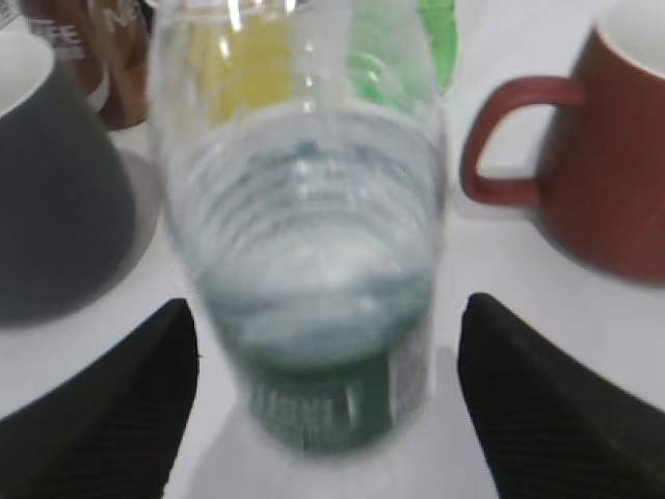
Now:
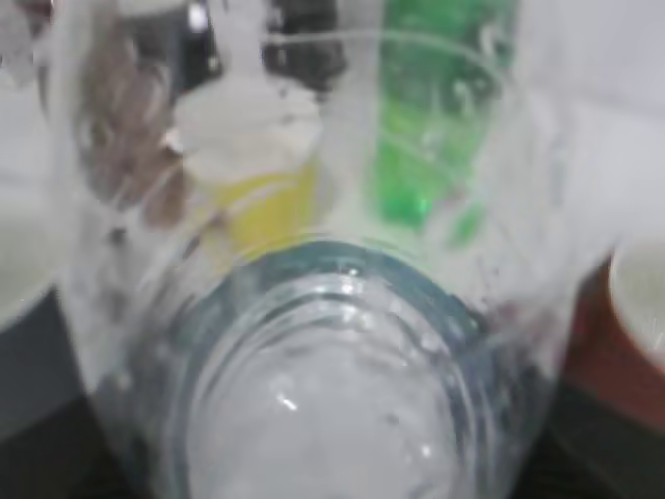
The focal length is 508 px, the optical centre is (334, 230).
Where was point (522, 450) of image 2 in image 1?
on the gripper
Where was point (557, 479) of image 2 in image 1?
on the gripper
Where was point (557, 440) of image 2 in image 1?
on the gripper
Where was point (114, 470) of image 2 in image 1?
on the gripper
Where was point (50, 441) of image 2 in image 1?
on the gripper
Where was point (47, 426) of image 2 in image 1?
on the gripper
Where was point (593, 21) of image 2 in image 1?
out of view
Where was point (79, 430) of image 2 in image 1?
on the gripper
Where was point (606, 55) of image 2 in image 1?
out of view
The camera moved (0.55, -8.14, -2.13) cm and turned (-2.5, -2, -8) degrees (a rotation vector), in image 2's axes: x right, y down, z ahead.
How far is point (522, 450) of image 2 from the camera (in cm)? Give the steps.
In image 1: it moves with the camera, so can't triangulate
Depth: about 6.8 cm
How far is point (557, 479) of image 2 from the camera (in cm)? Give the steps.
In image 1: it moves with the camera, so can't triangulate
Depth: about 5.6 cm
